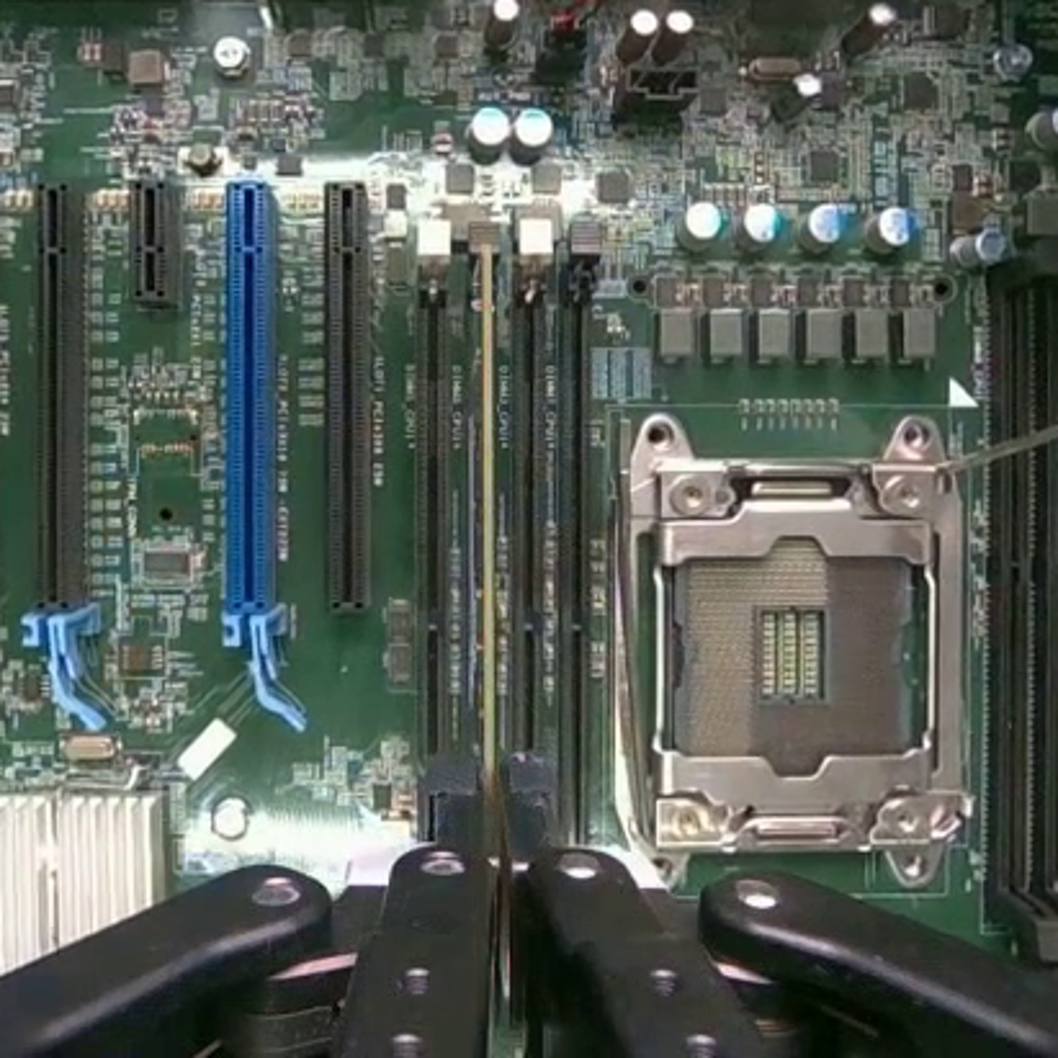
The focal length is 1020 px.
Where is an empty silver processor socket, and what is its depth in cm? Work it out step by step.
Pixel: (794, 652)
Edge pixels: (794, 462), (794, 850)
Span in pixels = 850 - 462 = 388 px
True span ≈ 8.4 cm
Distance = focal length · true span / span in pixels = 1020 · 8.4 / 388 = 22.1 cm
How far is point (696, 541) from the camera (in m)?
0.22
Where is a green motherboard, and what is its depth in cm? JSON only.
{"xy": [163, 516], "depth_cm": 21.9}
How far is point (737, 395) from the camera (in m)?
0.22
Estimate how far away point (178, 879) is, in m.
0.22
